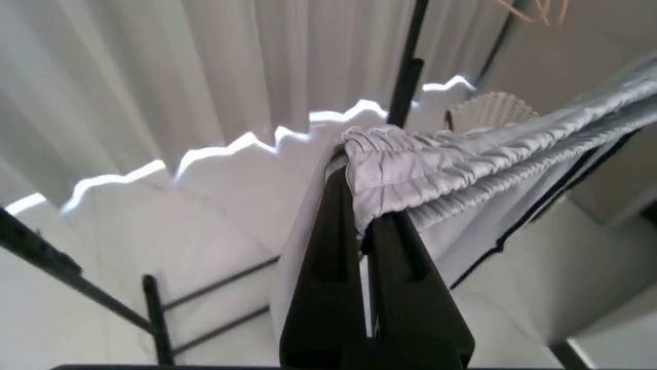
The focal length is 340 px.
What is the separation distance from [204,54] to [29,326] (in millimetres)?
1002

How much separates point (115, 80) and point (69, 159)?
15.94 inches

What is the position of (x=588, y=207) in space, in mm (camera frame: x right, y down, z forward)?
(1054, 90, 1330)

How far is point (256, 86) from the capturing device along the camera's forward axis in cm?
125.3

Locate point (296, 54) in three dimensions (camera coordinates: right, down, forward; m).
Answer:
(-0.114, -0.476, 1.219)

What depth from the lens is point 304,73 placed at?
1.274 metres

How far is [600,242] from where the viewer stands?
1.266m

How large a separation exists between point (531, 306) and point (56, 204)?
171.8 centimetres

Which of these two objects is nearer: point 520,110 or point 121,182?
point 520,110

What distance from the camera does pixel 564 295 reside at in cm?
113.2

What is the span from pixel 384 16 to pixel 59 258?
126.0 cm

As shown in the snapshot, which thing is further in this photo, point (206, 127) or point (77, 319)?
point (206, 127)

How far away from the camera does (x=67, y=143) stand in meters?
1.141

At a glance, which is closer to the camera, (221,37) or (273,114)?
(221,37)

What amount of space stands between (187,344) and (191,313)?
9.1 centimetres

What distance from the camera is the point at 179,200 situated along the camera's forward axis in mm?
1295

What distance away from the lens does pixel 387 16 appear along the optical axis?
128.4cm

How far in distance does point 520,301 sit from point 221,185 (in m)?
1.176

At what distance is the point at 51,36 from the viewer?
88.0 centimetres

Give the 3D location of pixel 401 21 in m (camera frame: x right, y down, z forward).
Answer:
(0.292, -0.643, 1.302)

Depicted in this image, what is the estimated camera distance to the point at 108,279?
43.23 inches
